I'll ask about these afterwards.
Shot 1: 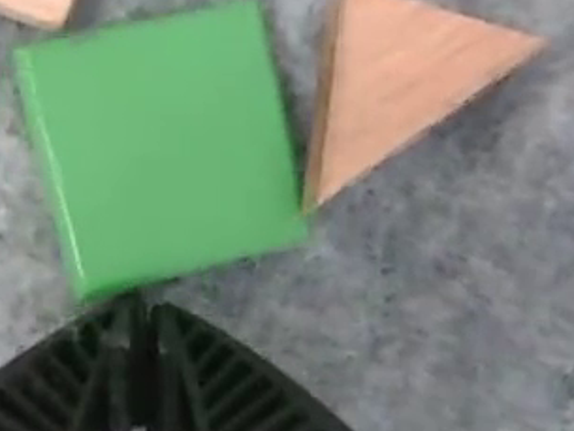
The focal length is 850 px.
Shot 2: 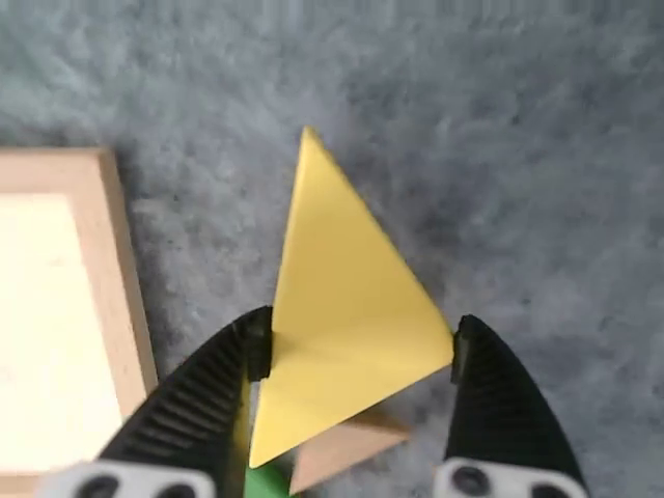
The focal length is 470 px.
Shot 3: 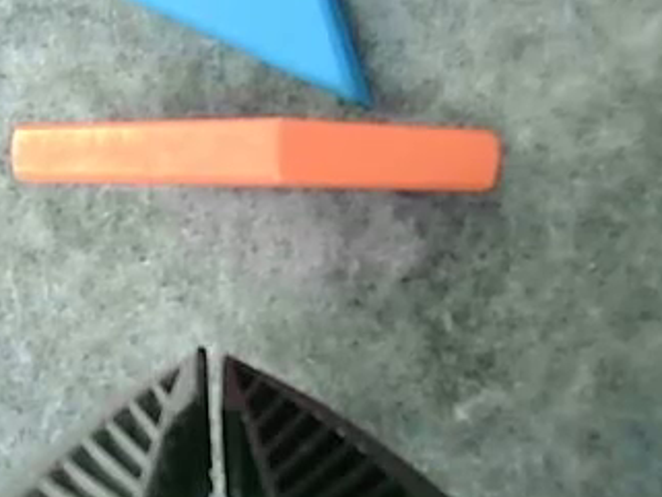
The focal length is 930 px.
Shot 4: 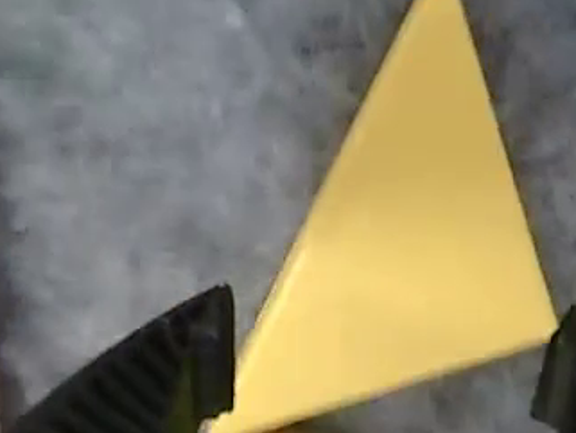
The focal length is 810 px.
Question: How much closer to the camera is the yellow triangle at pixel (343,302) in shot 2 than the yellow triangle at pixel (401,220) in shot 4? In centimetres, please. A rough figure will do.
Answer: 2cm

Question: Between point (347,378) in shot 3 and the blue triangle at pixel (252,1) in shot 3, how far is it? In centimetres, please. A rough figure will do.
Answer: 6cm

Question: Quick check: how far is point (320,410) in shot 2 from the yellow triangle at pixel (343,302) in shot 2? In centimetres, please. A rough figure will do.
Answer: 3cm

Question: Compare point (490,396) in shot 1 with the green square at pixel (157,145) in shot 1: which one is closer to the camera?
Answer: the green square at pixel (157,145) in shot 1

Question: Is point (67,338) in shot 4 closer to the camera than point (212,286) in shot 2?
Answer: nope

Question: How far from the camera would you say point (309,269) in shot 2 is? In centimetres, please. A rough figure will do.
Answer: 11cm

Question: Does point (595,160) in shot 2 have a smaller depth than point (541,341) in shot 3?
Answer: yep

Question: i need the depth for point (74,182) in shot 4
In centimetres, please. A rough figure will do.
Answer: 15cm

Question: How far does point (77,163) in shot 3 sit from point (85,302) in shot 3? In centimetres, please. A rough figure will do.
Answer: 3cm

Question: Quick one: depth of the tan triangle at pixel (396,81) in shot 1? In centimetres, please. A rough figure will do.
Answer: 13cm

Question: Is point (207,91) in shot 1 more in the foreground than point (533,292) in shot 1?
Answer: yep

